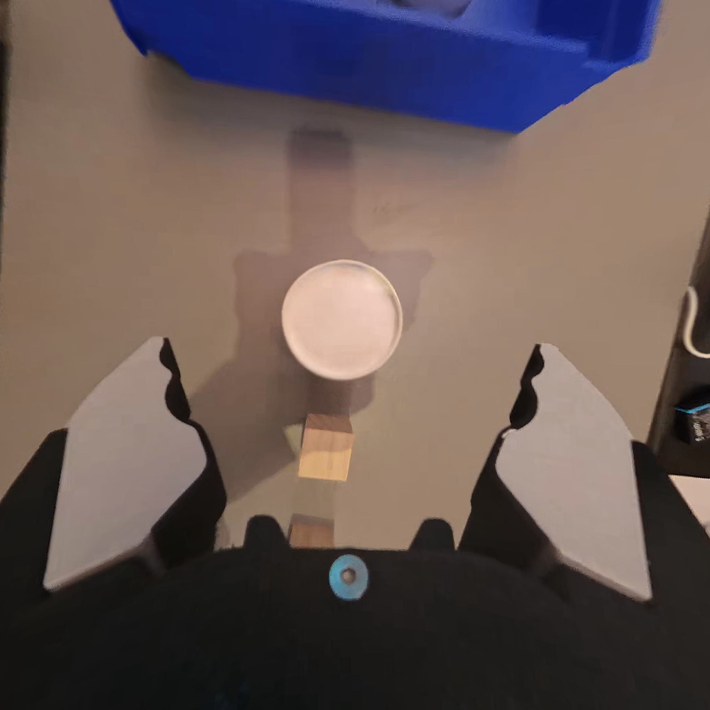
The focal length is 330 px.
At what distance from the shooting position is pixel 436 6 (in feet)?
0.688

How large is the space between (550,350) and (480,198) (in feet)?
0.708

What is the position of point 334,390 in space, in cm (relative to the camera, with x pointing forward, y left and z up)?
(28.9, 1.8, -3.1)

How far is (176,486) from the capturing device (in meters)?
0.065

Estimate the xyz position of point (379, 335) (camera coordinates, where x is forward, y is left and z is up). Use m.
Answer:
(0.176, -0.013, 0.011)

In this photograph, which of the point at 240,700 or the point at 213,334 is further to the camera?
the point at 213,334

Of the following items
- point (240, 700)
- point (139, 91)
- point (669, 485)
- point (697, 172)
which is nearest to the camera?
point (240, 700)

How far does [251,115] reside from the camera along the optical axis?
252 millimetres

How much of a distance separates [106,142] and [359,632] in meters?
0.339

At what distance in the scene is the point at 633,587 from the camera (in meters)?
0.053

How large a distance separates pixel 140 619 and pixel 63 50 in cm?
36.8

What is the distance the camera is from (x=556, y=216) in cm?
28.6

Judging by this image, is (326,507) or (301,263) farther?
(326,507)

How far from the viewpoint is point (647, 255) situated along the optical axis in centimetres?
29.8

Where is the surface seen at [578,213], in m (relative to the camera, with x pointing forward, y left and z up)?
(0.287, -0.195, 0.124)

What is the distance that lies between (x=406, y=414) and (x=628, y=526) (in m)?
0.237

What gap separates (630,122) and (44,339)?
51.8 centimetres

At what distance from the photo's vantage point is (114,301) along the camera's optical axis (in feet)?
0.858

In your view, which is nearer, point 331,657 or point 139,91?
point 331,657

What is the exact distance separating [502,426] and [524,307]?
11.1cm

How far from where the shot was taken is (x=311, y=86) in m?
0.234

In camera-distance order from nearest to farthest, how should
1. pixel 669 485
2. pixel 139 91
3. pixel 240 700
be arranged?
1. pixel 240 700
2. pixel 669 485
3. pixel 139 91

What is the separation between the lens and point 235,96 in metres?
0.249
